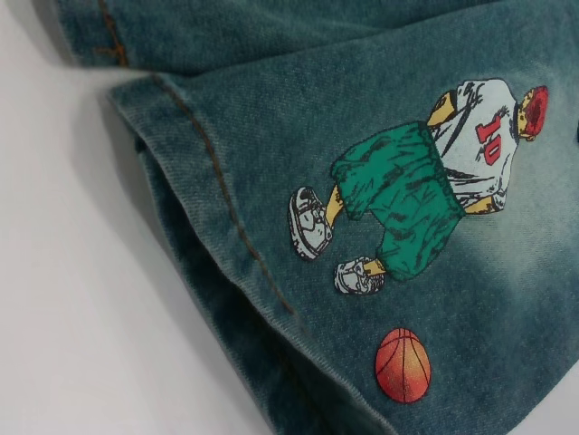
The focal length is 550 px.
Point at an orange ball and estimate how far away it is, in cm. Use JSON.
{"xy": [403, 365], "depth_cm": 20.9}
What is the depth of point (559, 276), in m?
0.274
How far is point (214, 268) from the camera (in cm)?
17.4
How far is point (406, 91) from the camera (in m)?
0.222
